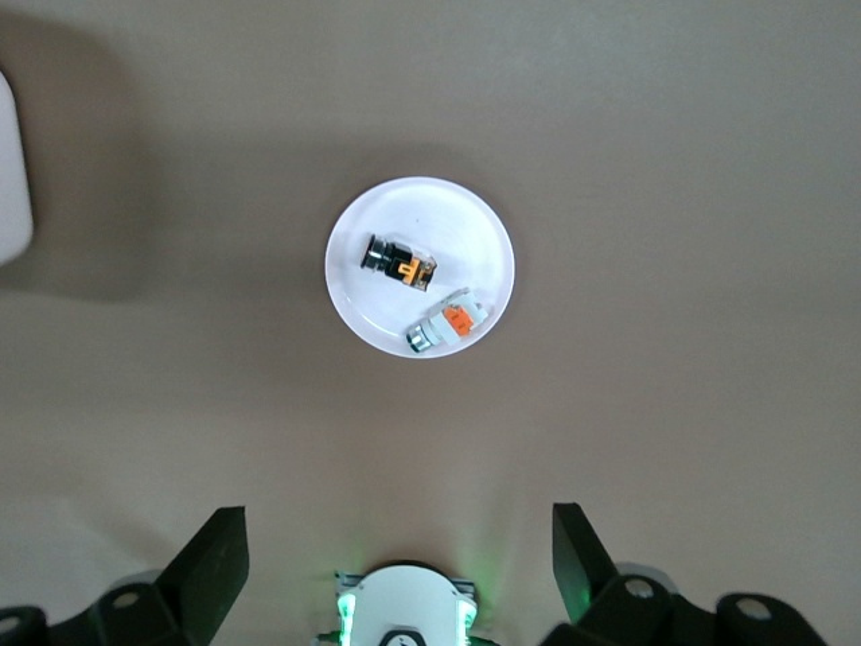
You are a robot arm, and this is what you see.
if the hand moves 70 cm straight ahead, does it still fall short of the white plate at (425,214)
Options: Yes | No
No
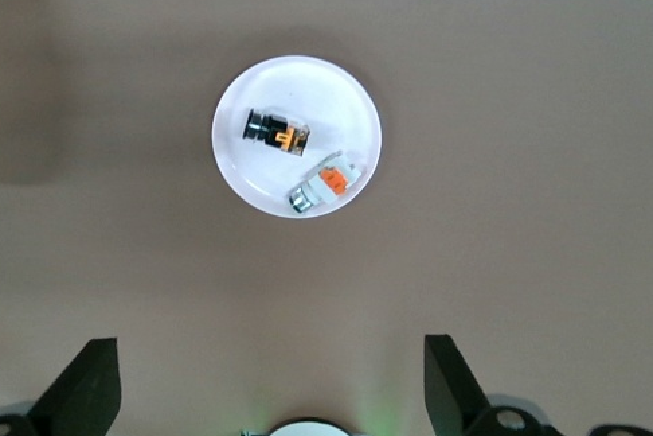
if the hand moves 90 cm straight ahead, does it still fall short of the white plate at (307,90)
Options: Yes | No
No
